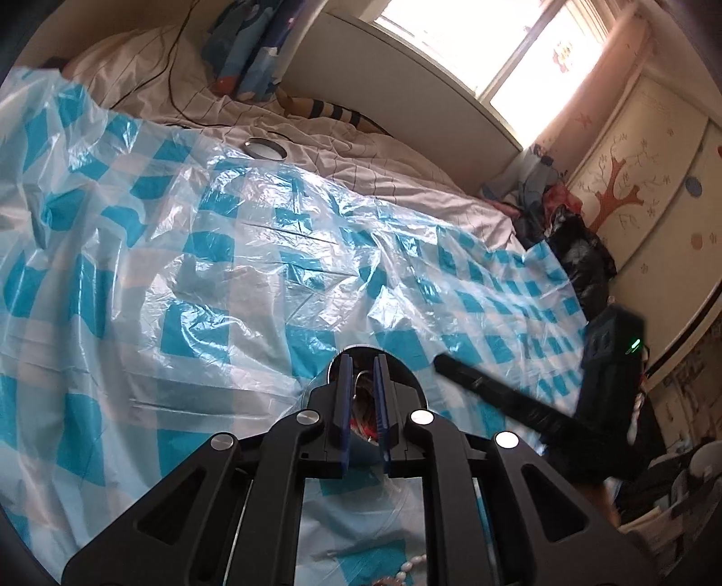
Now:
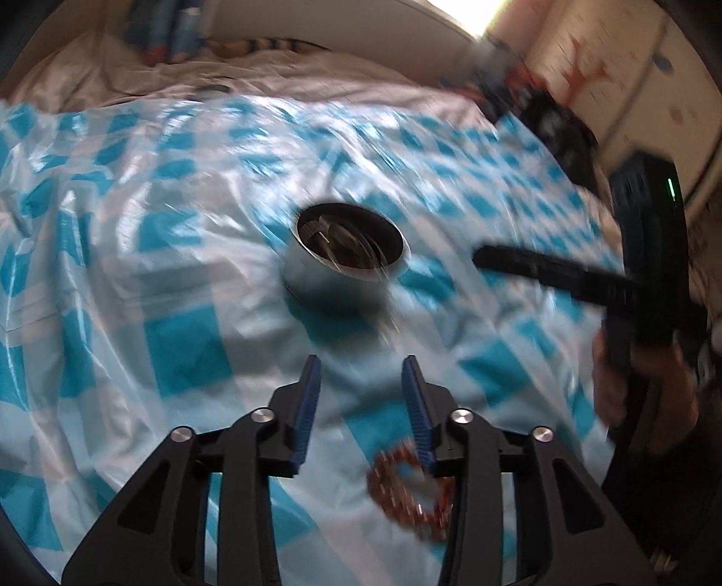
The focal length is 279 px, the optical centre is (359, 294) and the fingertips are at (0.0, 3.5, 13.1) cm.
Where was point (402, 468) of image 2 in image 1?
out of view
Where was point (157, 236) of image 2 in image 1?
[182, 337]
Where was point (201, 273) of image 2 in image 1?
[224, 399]
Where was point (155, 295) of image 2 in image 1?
[173, 408]
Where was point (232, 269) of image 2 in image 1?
[256, 402]
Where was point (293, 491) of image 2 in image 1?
out of view
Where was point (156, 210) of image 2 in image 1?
[184, 299]
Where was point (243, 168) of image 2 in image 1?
[282, 269]
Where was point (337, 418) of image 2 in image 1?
[330, 555]
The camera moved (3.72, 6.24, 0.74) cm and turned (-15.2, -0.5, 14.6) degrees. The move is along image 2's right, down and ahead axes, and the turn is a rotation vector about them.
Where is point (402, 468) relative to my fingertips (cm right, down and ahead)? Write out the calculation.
In image 1: out of view, so can't triangulate
Estimated depth ~ 15.4 cm
Right of the camera ~ 2.9 cm
Down from the camera ~ 11.3 cm
From the fingertips = (right, down, depth) - fingertips = (2.9, 11.3, 15.4) - (0.0, 3.5, 13.1) = (2.9, 7.8, 2.3) cm
Between the fingers? no
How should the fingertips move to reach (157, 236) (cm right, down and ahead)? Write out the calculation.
In image 1: (182, 337)
Lens distortion: too large to triangulate
Estimated depth ~ 17.7 cm
Right of the camera ~ -16.1 cm
Down from the camera ~ -4.6 cm
From the fingertips = (right, down, depth) - fingertips = (-16.1, -4.6, 17.7) - (0.0, 3.5, 13.1) = (-16.1, -8.1, 4.6) cm
Between the fingers? no
